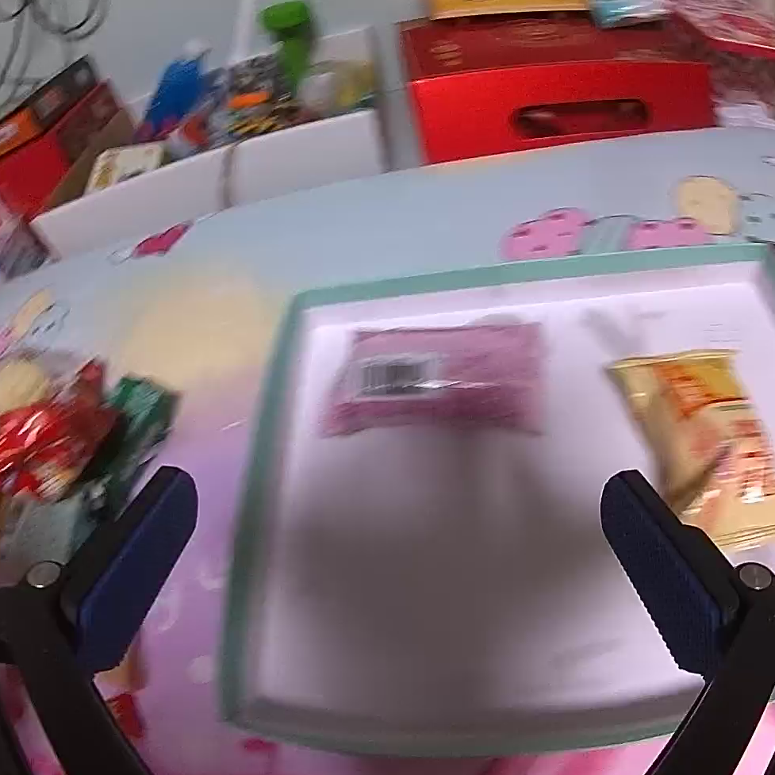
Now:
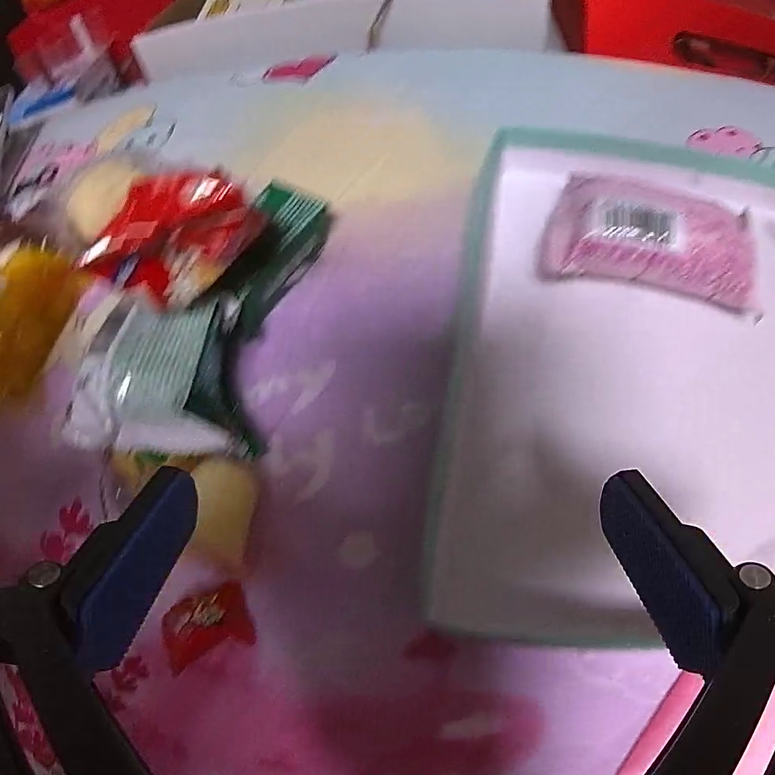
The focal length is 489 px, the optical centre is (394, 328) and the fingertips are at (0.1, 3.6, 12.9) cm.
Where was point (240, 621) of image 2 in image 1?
[133, 720]
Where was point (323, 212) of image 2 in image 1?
[162, 398]
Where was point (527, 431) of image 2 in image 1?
[320, 572]
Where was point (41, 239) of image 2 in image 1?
out of view
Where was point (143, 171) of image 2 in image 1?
[35, 371]
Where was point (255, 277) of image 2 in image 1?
[112, 464]
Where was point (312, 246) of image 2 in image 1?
[157, 428]
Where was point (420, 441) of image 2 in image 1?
[238, 585]
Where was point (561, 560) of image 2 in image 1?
[359, 674]
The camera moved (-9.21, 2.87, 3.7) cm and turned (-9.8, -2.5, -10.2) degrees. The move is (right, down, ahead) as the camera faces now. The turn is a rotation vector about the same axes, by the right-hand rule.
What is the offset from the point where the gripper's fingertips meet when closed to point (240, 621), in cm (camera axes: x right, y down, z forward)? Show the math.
Same point in image 1: (133, 720)
Lens distortion: too large to triangulate
Depth ≈ 15.3 cm
Right of the camera ≈ -5.8 cm
Down from the camera ≈ 11.0 cm
From the fingertips = (right, down, depth) - fingertips = (-5.8, 11.0, 15.3) - (0.1, 3.6, 12.9) = (-5.9, 7.4, 2.4) cm
Is that point where the fingertips would close? no
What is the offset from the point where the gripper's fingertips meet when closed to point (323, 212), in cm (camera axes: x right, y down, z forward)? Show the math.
Same point in image 1: (162, 398)
Lens distortion: too large to triangulate
Depth ≈ 22.9 cm
Right of the camera ≈ -3.4 cm
Down from the camera ≈ -5.6 cm
From the fingertips = (right, down, depth) - fingertips = (-3.4, -5.6, 22.9) - (0.1, 3.6, 12.9) = (-3.5, -9.2, 10.0) cm
Is that point where the fingertips would close? no
